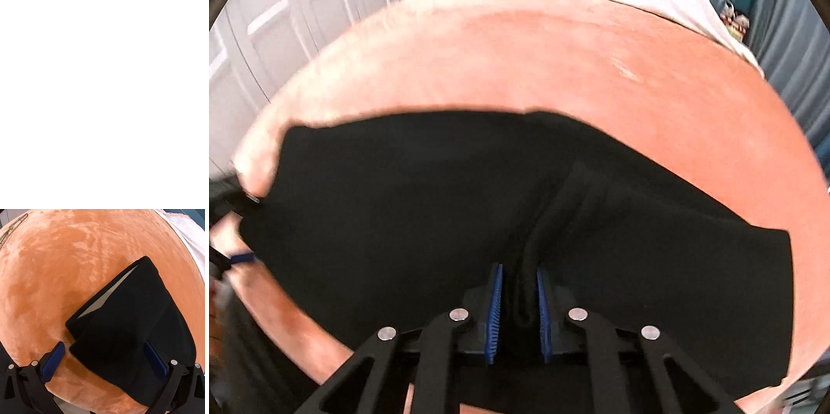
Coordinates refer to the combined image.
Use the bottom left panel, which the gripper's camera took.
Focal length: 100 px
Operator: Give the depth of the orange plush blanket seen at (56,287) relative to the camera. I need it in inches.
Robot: 4.2 in.
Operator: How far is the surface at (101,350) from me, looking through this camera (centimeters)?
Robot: 10.5 cm.
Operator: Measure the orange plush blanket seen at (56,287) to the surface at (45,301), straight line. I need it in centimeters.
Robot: 2.1 cm.
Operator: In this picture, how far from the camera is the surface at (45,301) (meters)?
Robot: 0.099 m.
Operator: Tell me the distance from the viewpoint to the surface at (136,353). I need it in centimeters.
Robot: 11.8 cm.
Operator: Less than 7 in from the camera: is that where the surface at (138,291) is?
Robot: Yes.
